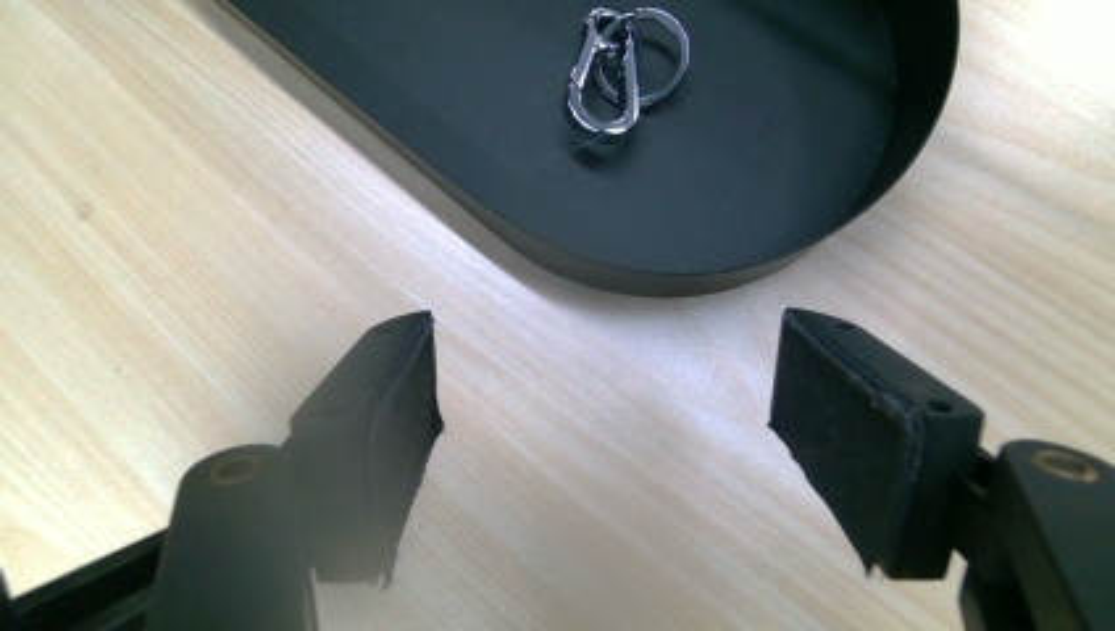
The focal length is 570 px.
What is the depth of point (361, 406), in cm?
7.1
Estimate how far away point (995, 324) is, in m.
0.168
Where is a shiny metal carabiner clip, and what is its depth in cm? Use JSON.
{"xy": [600, 38], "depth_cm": 18.2}
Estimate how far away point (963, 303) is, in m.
0.169
